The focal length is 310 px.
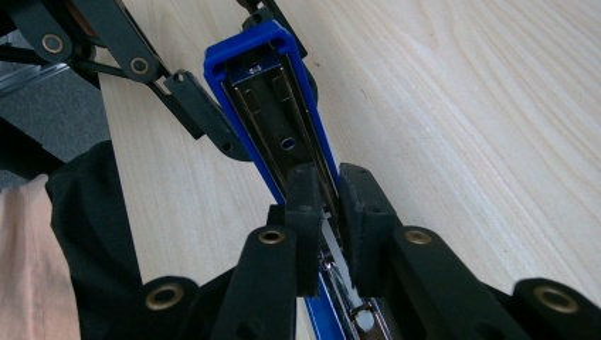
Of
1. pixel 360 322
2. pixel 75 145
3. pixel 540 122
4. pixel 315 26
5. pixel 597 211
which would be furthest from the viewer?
pixel 75 145

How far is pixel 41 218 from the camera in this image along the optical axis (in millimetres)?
232

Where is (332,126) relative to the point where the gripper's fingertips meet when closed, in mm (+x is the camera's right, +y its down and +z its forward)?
(13, -35, 92)

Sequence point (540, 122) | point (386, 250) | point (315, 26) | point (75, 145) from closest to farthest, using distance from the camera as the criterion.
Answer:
point (386, 250), point (540, 122), point (315, 26), point (75, 145)

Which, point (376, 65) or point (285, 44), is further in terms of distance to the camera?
point (376, 65)

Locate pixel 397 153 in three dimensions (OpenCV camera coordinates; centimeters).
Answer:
(6.1, -1.0, 19.2)

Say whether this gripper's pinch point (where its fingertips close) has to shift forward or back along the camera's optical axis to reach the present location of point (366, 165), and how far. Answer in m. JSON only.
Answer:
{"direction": "forward", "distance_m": 0.080}

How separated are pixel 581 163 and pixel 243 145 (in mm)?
192

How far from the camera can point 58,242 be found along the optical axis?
0.218m

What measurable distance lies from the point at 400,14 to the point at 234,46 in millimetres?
191

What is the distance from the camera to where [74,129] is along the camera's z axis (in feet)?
3.281

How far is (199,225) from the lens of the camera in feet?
0.643

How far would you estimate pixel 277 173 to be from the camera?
0.102 m

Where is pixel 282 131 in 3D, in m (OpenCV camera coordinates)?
(-0.005, -0.012, 0.094)

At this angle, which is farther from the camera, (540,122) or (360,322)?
(540,122)

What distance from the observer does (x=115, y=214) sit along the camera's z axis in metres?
0.232

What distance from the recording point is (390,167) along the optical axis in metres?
0.189

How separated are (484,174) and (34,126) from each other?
1323 millimetres

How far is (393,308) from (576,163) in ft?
0.570

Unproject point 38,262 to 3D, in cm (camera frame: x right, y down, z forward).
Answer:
(-18.1, 6.5, 21.2)

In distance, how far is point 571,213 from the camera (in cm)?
16.6

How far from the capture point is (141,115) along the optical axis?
0.232 meters

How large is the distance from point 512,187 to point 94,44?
20.8 cm

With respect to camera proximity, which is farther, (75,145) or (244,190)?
(75,145)

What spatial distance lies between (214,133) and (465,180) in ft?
0.480

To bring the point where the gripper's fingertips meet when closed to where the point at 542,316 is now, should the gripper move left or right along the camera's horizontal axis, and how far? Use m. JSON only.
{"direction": "right", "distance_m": 0.031}

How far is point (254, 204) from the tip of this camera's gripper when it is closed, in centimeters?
9.2
